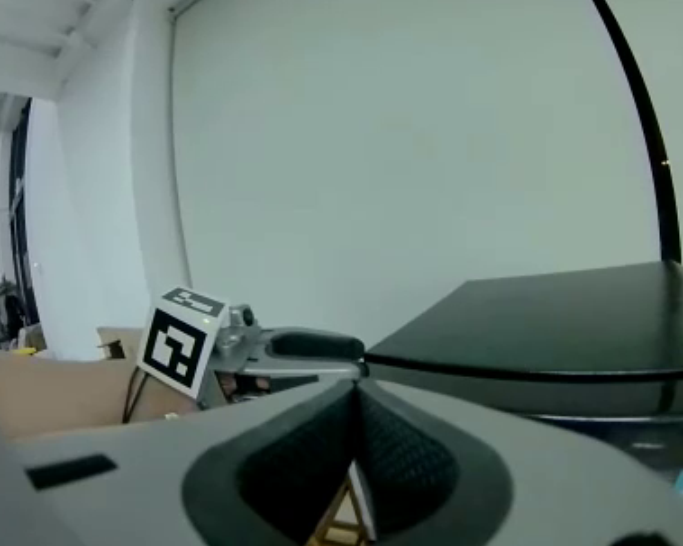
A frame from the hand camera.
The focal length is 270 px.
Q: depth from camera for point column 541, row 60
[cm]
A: 54.8 centimetres
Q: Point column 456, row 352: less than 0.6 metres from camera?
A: yes
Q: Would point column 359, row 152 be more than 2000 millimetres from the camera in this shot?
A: no
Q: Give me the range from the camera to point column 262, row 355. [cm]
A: 24.6 centimetres
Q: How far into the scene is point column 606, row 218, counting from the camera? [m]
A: 0.579 metres
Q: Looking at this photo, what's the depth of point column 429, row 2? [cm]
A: 61.6 centimetres
